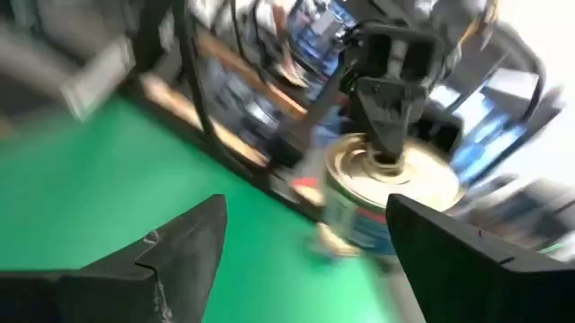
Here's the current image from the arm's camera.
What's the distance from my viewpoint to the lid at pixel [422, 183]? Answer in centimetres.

20.4 centimetres

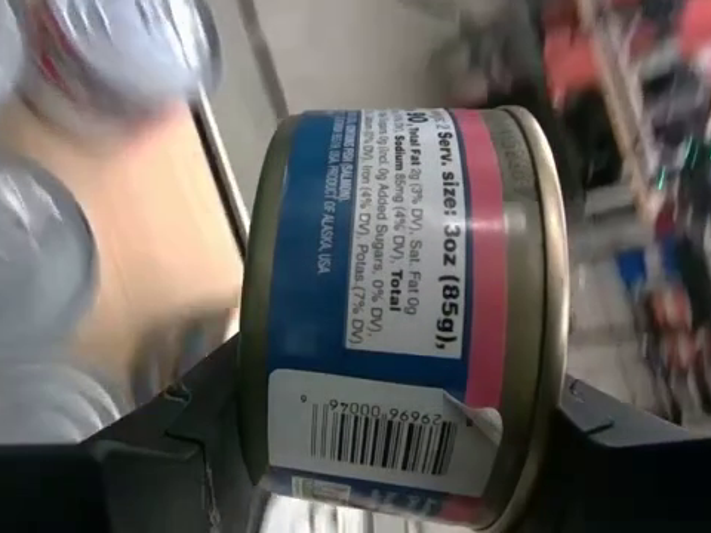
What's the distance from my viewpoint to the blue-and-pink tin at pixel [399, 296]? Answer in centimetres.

7.1 centimetres

